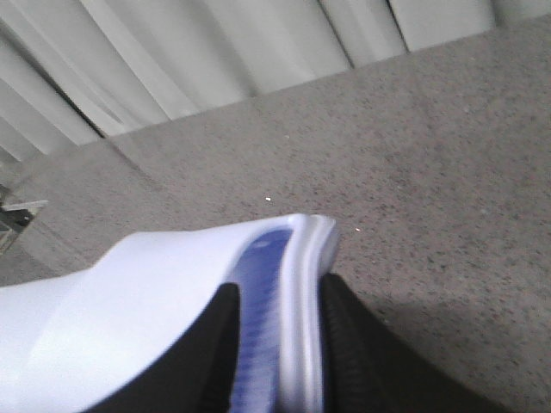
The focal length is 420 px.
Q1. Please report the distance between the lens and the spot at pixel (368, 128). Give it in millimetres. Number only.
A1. 441

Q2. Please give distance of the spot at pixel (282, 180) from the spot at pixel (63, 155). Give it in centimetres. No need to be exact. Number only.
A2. 73

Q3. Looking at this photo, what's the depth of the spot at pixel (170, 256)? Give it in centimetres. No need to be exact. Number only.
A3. 18

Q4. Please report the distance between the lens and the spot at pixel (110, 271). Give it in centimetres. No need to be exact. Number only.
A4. 19

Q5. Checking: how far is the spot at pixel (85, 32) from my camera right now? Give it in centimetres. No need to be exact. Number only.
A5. 69

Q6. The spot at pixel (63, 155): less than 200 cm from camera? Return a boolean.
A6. true

